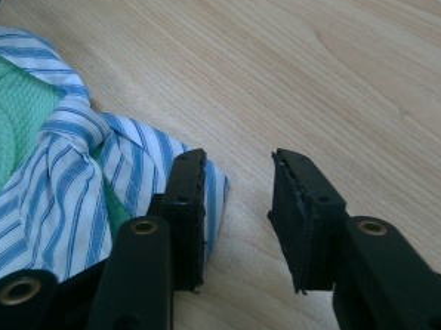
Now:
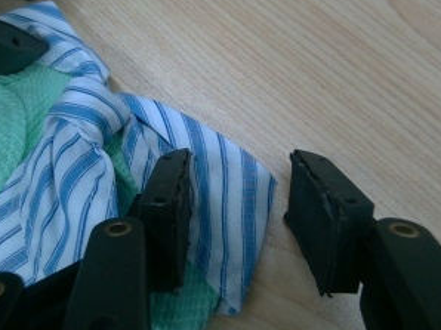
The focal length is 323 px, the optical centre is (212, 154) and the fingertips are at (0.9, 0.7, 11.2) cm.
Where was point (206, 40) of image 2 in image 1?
[170, 70]
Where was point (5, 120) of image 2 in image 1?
out of view
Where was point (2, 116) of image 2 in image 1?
out of view
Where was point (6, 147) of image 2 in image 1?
out of view
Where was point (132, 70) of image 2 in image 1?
[109, 96]
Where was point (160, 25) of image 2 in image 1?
[133, 60]
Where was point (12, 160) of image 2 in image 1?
[6, 169]
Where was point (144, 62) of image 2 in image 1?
[119, 90]
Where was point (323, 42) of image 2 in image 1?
[266, 70]
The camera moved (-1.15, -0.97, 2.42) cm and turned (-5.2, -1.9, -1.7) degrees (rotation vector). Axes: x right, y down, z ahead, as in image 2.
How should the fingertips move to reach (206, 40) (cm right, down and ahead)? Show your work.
Same point in image 1: (170, 70)
Lens distortion: small
With the camera's turn undone = (170, 70) rotated by (5.2, 1.9, 1.7) degrees = (183, 37)
Parallax in x = 183 − 206 = -23 px
Pixels from centre = 183 − 212 = -29 px
Depth = (focal length × move right − pixels from centre × move ahead) ÷ parallax = (323 × (-1.15) − (-29) × 2.42) ÷ (-23) = (-371.45 − (-70.18)) ÷ (-23) = -301.27 ÷ (-23) = 13.1 cm
Right of the camera = (x − centre x) × depth ÷ focal length = (206 − 212) × 13.1 ÷ 323 = -0.2 cm
Down from the camera = (y − centre y) × depth ÷ focal length = (40 − 154) × 13.1 ÷ 323 = -4.6 cm
From the fingertips = (right, down, depth) − fingertips = (-0.2, -4.6, 13.1) − (0.9, 0.7, 11.2) = (-1.1, -5.3, 1.9) cm
Is that point where the fingertips would close? no
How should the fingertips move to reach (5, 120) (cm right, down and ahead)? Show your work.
Same point in image 1: out of view, so can't triangulate
Estimated depth ≈ 12.2 cm
Right of the camera = (x − centre x) × depth ÷ focal length = (5 − 212) × 12.2 ÷ 323 = -7.8 cm
Down from the camera = (y − centre y) × depth ÷ focal length = (120 − 154) × 12.2 ÷ 323 = -1.3 cm
From the fingertips = (right, down, depth) − fingertips = (-7.8, -1.3, 12.2) − (0.9, 0.7, 11.2) = (-8.7, -2.0, 1.0) cm
Is that point where the fingertips would close? no
